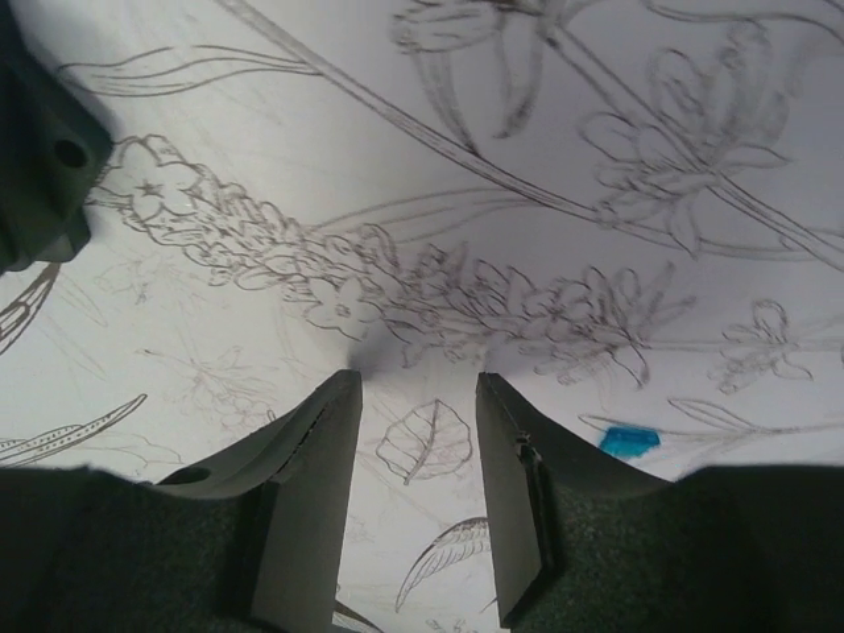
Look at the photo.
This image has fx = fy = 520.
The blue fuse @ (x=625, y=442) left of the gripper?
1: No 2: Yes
1: No

